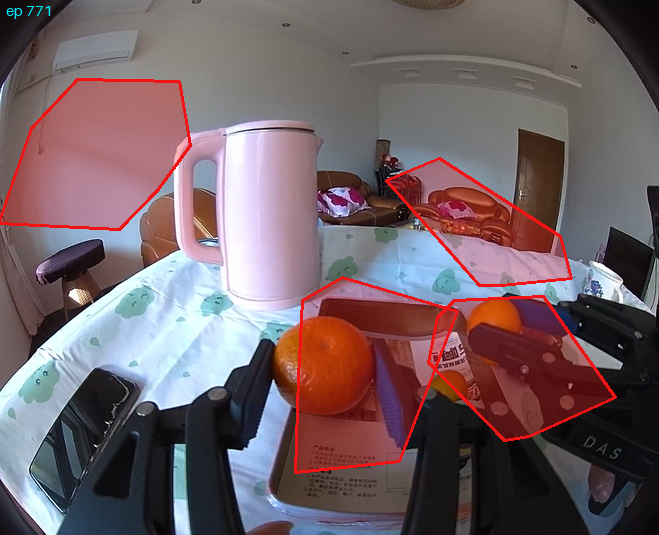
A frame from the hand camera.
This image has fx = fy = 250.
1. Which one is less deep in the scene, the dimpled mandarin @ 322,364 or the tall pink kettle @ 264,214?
The dimpled mandarin
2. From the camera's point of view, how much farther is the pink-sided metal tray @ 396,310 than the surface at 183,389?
6.6cm
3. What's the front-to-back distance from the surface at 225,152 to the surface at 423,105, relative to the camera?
317.4cm
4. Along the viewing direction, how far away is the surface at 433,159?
370.2cm
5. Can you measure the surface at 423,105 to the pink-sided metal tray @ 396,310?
481.0cm
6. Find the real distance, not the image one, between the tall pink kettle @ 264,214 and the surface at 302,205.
4.8cm
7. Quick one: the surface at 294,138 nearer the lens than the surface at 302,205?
Yes
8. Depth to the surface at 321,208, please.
247.3cm
